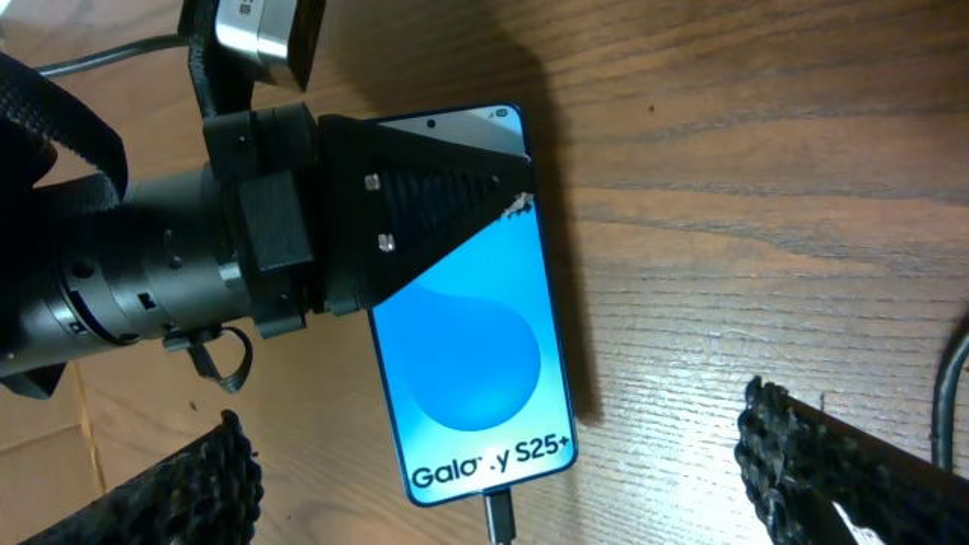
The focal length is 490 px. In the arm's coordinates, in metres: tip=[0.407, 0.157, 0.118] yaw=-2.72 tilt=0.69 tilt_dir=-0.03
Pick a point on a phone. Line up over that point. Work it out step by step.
Phone: at (465, 330)
Going straight down, the gripper lands at: (672, 320)
Error right in the image ≈ -0.066 m
Error up in the image ≈ -0.003 m
Image right, in the arm's axes = (cos(yaw), sin(yaw)) = (cos(-2.72), sin(-2.72)) = (-0.912, -0.409)
Image up, in the arm's axes = (-sin(yaw), cos(yaw)) = (0.409, -0.912)
Move = error right × image right + error up × image up = -0.066 × (-0.912, -0.409) + (-0.003) × (0.409, -0.912) = (0.059, 0.030) m
Goal = tip + move = (0.407, 0.157) + (0.059, 0.030) = (0.466, 0.187) m
Length of the move = √(0.059² + 0.030²) = 0.066 m
Lined up before the move (within 0.02 m)? 0.066 ≥ 0.02, so no
